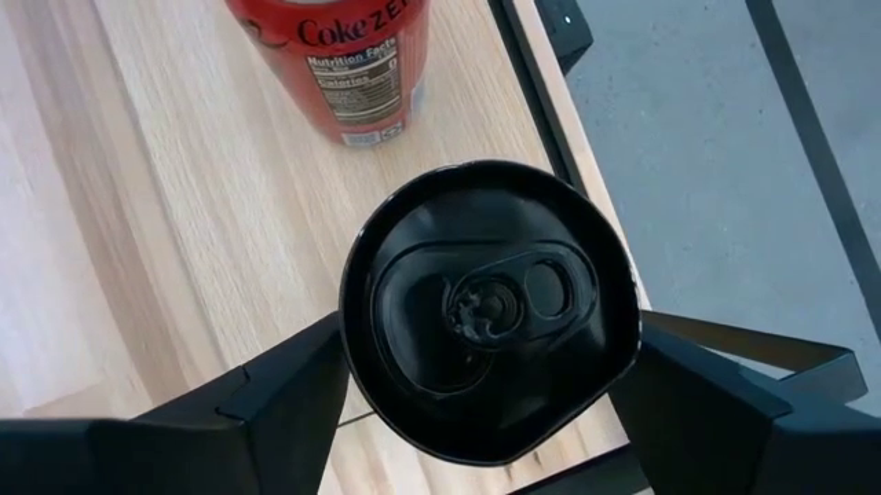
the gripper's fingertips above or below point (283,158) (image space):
Below
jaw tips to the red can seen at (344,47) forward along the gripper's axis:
0.046 metres
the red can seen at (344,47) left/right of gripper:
Left
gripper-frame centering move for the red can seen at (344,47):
0.037 metres to the left, 0.065 metres up
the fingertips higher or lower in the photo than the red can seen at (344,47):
Lower
